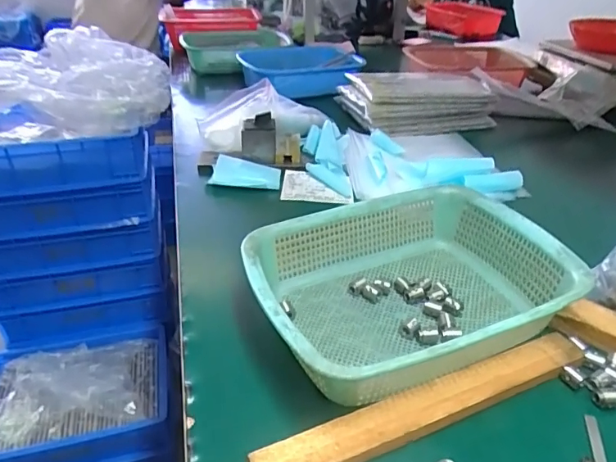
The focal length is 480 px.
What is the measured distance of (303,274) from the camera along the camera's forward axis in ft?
1.786

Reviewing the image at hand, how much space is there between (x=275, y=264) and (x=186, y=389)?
0.538 ft

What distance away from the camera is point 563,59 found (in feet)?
3.621

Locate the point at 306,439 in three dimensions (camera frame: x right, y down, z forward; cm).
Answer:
(-0.1, 15.9, 36.8)

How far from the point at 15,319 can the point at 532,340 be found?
112.0cm

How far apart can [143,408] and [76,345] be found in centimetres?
28.9

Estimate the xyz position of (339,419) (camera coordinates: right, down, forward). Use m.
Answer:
(0.025, 0.151, 0.384)

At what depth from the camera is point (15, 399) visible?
3.423ft

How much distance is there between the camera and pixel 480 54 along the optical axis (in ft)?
4.059

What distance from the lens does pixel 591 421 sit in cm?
40.6

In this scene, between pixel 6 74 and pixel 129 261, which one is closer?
pixel 6 74

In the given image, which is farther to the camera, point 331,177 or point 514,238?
point 331,177

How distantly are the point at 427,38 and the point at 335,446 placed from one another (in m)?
1.537

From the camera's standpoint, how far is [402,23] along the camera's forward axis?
155.1 centimetres

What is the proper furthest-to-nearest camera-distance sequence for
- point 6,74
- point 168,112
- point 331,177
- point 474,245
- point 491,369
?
1. point 168,112
2. point 6,74
3. point 331,177
4. point 474,245
5. point 491,369

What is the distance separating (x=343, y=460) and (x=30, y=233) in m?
0.930

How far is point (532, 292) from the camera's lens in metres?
0.507

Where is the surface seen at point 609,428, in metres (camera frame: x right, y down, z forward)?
(0.252, 0.165, 0.402)

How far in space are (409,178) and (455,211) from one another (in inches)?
7.39

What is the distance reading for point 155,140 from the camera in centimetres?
178.4

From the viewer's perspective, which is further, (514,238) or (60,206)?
(60,206)

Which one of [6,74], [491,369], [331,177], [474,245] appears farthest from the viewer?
[6,74]

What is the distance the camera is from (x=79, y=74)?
39.56 inches
